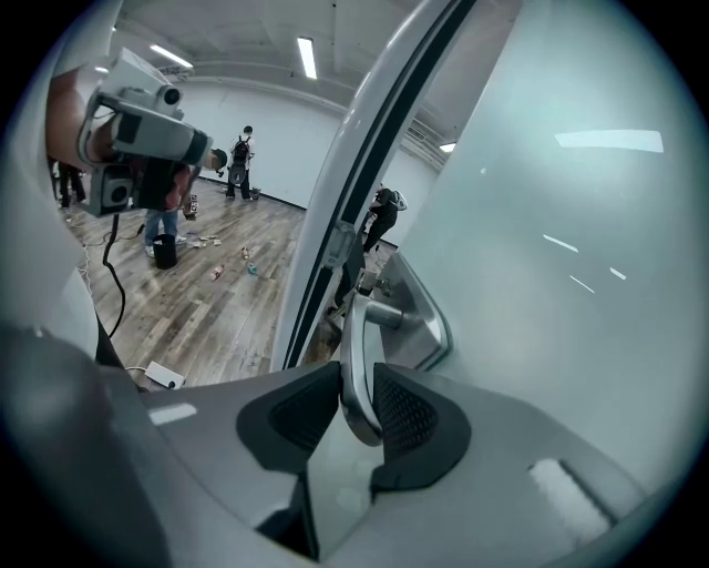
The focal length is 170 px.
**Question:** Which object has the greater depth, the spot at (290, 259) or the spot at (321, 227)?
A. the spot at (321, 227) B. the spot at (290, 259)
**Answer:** B

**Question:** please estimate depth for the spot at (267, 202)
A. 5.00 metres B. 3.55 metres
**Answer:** B

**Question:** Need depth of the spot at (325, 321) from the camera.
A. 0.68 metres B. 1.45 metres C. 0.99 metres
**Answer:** B

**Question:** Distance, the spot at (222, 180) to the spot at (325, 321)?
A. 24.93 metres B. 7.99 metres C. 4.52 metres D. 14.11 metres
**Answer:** C

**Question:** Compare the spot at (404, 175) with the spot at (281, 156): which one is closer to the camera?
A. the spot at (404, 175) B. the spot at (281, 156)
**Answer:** B

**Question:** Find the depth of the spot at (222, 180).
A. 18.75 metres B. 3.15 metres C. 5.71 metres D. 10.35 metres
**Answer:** B

